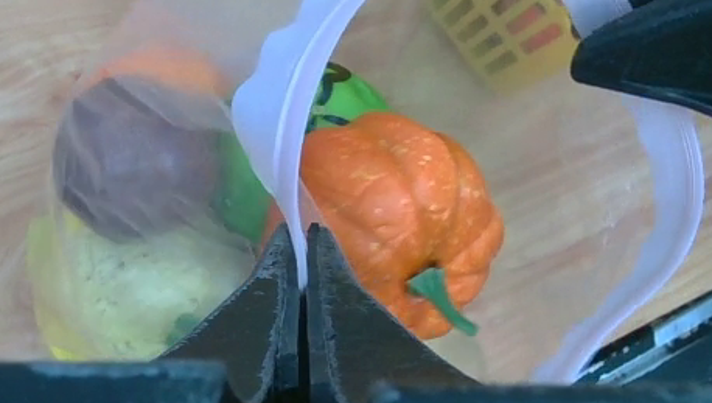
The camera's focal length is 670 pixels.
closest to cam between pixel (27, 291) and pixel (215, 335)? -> Pixel (215, 335).
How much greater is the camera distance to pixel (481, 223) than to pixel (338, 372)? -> 129 millimetres.
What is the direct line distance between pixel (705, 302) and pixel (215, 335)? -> 498 millimetres.
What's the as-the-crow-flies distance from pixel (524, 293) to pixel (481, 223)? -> 265 millimetres.
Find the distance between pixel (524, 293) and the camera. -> 455 millimetres.
